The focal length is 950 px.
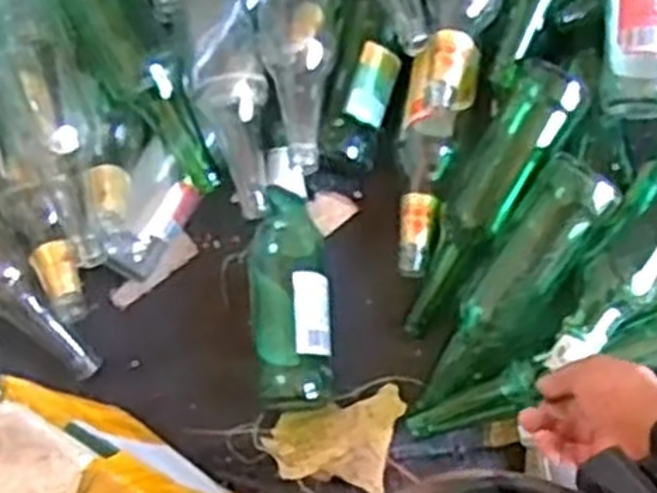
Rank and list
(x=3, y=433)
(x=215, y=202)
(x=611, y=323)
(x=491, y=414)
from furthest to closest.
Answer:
(x=215, y=202)
(x=491, y=414)
(x=611, y=323)
(x=3, y=433)

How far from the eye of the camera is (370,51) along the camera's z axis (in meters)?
0.88

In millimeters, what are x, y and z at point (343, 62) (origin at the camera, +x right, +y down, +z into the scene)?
(16, -168, 889)

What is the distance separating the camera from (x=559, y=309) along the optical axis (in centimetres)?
79.1

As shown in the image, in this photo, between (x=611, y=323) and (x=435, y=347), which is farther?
(x=435, y=347)

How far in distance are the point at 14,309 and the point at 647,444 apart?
21.85 inches

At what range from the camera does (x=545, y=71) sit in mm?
814

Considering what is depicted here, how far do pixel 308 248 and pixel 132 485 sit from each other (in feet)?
1.06

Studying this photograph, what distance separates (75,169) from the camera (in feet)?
2.78

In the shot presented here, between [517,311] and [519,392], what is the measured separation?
0.07m

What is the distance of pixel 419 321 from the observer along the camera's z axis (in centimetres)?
84.5

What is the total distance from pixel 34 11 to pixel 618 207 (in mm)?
524

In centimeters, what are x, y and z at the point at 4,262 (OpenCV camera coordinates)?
(-27.8, 1.5, 86.1)

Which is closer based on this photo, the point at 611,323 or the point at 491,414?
the point at 611,323

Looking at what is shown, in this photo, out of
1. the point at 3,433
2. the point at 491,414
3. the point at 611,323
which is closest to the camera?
the point at 3,433

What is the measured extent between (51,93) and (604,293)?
0.51 metres

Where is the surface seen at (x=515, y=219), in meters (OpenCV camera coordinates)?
(0.160, -0.024, 0.806)

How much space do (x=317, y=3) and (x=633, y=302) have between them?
1.334 feet

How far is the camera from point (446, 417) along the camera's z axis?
2.632 ft

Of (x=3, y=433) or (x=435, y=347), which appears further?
(x=435, y=347)

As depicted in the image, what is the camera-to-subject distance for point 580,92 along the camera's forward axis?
0.80 meters

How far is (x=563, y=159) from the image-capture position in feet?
2.53

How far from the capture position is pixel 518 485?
36.1cm
